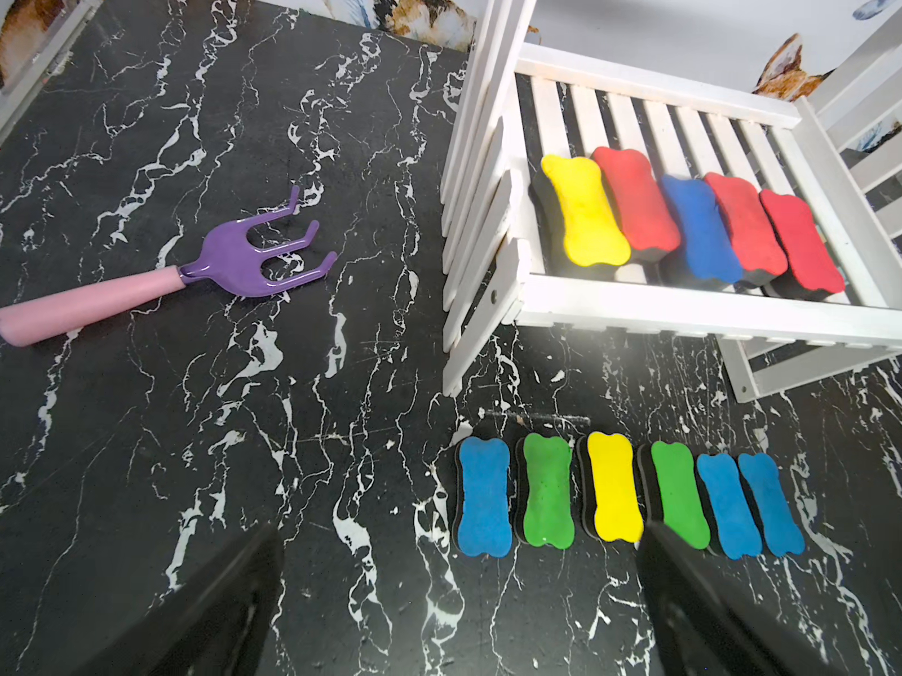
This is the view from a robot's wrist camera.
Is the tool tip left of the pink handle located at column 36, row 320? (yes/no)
no
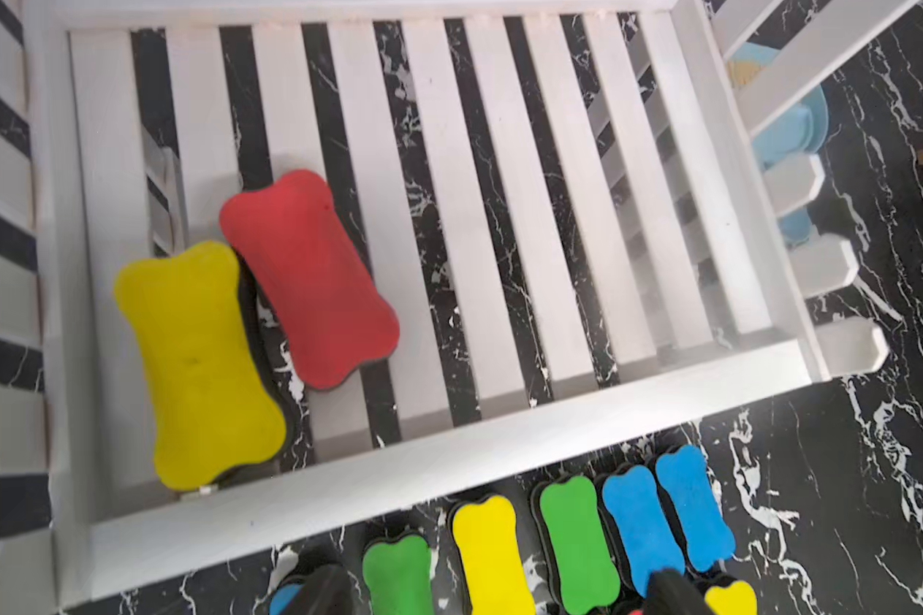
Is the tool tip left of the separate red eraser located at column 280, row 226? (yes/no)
no
